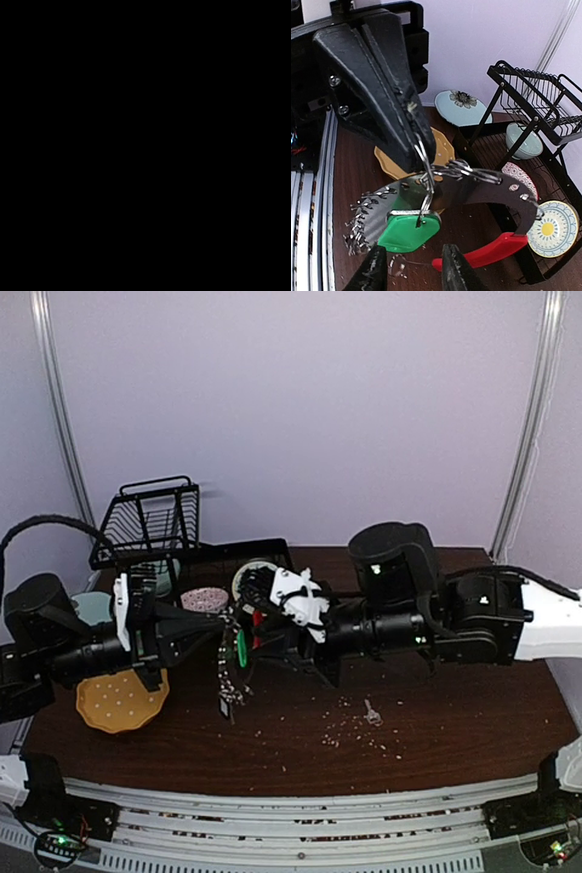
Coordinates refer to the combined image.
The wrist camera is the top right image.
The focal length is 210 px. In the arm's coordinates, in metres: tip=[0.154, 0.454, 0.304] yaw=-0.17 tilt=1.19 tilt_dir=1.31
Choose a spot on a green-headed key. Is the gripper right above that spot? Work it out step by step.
Green-headed key: pixel (408, 230)
Spot straight below the gripper: (413, 255)
Gap right in the picture ≈ -0.004 m
Gap up in the picture ≈ 0.008 m
Picture right, in the arm's axes = (cos(yaw), sin(yaw)) = (cos(-0.17), sin(-0.17)) = (0.986, -0.169)
Picture up, in the arm's axes = (-sin(yaw), cos(yaw)) = (0.169, 0.986)
Move = gap right × picture right + gap up × picture up = -0.004 × (0.986, -0.169) + 0.008 × (0.169, 0.986) = (-0.003, 0.009) m
Goal = tip + move = (0.154, 0.454) + (-0.003, 0.009) = (0.151, 0.463) m
Distance to move = √((-0.003)² + 0.009²) = 0.009 m
Lined up (within 0.02 m)? 0.009 < 0.02, so yes
